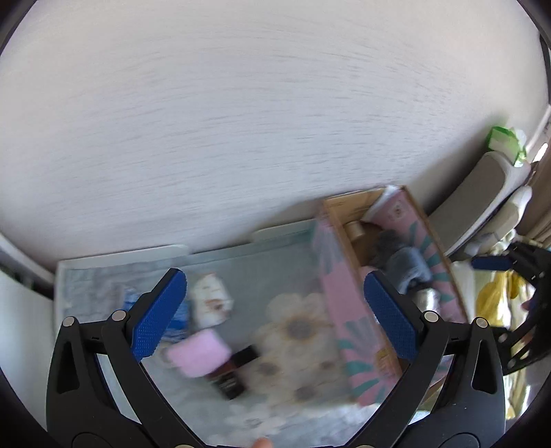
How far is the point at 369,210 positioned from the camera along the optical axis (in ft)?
1.208

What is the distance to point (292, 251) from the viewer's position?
0.358 metres

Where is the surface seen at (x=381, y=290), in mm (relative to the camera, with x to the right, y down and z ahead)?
(48, 28, 85)

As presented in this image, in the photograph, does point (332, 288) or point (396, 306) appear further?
point (332, 288)

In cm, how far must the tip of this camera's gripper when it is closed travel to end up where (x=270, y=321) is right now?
19.4

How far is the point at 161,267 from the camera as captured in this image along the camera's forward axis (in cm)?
31.2

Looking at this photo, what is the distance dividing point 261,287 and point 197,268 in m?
0.108

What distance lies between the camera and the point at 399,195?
1.053 feet

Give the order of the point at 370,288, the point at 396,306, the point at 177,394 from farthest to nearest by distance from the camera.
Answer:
the point at 177,394 → the point at 370,288 → the point at 396,306

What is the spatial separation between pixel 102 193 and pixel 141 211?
0.058m

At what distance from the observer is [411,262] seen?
0.264 metres

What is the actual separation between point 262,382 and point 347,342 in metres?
0.137

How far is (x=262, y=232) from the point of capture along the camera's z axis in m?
0.353

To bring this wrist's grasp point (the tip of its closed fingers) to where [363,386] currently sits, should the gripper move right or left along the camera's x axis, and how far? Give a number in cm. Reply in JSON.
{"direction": "right", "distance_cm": 12.7}

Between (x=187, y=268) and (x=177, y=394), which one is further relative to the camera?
(x=187, y=268)

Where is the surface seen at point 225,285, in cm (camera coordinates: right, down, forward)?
(-7.8, 8.9, 31.4)

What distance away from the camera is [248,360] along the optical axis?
0.831ft

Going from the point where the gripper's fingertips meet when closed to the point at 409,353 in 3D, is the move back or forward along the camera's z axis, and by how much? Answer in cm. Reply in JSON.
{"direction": "back", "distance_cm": 7.2}

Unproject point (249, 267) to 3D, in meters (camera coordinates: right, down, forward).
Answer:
(-0.042, 0.064, 0.335)

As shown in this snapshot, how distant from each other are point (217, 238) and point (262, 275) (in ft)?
0.303

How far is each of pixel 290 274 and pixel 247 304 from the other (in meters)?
0.085

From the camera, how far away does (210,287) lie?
0.283 m

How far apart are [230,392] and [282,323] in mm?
130

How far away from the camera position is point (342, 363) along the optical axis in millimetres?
267

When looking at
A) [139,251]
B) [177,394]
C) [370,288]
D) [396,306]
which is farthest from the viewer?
[139,251]

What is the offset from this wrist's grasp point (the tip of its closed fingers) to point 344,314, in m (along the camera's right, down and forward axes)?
(0.099, 0.087, 0.142)
